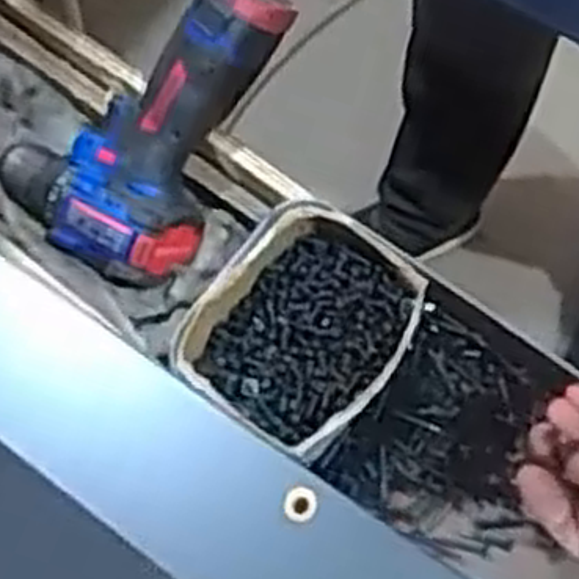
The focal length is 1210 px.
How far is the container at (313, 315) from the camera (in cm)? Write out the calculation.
Edges: (370, 233), (240, 420)
True size: about 12.6 cm
Size in the image = sqrt((370 - 240)^2 + (420 - 233)^2) = 228 px
Depth = focal length * true size / size in the image = 1210 * 12.6 / 228 = 66.9 cm
